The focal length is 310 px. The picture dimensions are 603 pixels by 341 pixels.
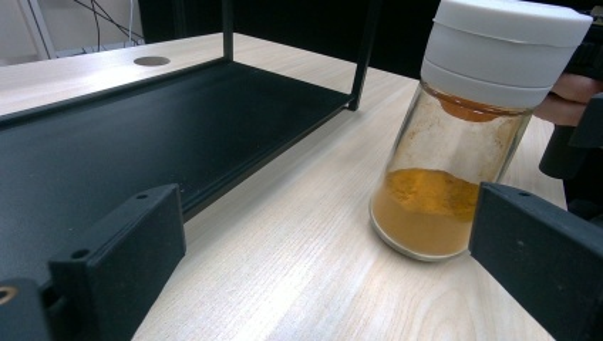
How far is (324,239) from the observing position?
0.183m

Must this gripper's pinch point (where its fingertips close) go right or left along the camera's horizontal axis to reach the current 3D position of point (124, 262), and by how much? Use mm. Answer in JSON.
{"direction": "left", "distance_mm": 48}

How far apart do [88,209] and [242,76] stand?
9.76 inches

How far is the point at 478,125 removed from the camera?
0.133 m

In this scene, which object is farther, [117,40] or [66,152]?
[117,40]

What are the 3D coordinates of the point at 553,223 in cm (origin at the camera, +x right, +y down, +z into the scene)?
(5.5, 1.1, 6.7)

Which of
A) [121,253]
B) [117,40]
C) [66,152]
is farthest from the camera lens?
[117,40]

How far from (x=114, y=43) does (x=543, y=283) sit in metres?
1.853

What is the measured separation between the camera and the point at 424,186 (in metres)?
0.153

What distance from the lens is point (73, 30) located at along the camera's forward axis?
1.367 meters

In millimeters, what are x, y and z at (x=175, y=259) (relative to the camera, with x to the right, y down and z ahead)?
(-37, 26, 90)

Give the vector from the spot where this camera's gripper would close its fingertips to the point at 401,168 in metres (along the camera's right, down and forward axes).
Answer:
(0.043, -0.009, 0.049)

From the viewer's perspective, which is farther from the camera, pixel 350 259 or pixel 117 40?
pixel 117 40

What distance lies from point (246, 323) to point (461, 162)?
121 millimetres

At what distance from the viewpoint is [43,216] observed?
0.167 m

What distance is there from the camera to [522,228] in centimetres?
7.4

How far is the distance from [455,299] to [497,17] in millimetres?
131

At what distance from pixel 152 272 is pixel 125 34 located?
69.74 inches

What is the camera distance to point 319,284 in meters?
0.157

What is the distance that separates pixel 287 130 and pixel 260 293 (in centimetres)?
15.8

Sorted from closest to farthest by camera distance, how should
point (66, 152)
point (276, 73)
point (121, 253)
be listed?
point (121, 253) < point (66, 152) < point (276, 73)

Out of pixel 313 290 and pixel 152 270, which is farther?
pixel 313 290

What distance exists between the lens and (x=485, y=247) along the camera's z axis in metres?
0.088

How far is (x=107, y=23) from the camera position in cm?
144.3

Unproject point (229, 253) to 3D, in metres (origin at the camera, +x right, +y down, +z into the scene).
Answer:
(-0.039, 0.045, 0.167)

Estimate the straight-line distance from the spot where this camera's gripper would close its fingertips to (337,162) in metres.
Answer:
0.143

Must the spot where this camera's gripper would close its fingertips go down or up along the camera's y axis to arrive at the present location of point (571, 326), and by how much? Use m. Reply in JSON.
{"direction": "down", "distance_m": 0.024}
